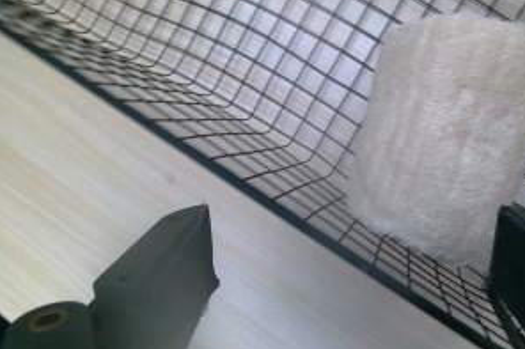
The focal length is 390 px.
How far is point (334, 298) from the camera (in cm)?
20.2
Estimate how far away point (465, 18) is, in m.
0.12
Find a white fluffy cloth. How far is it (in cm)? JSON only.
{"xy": [472, 71], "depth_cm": 11.8}
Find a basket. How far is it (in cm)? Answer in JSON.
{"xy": [235, 69], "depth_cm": 20.7}
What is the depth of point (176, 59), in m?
0.22
